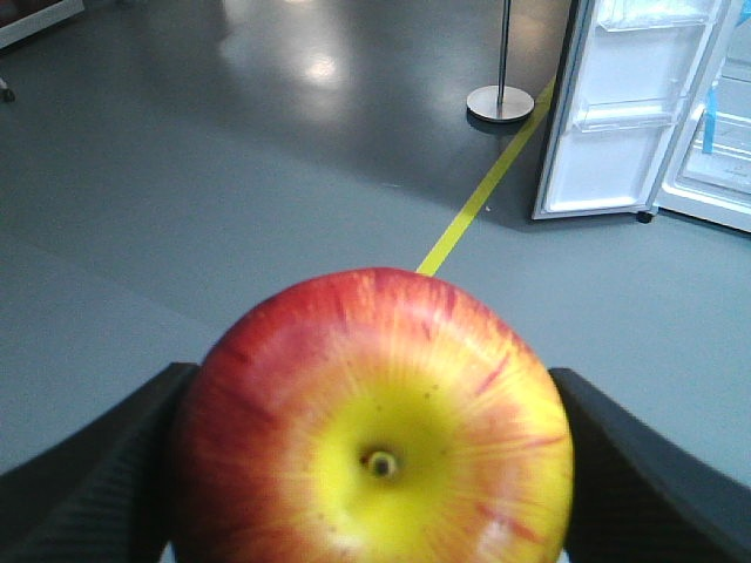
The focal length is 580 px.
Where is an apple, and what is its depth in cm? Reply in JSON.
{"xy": [371, 421], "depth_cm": 9.5}
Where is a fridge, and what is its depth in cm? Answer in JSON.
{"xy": [648, 137], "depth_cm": 162.7}
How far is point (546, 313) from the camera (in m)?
1.598
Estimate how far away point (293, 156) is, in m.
2.212
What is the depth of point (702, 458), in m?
1.289
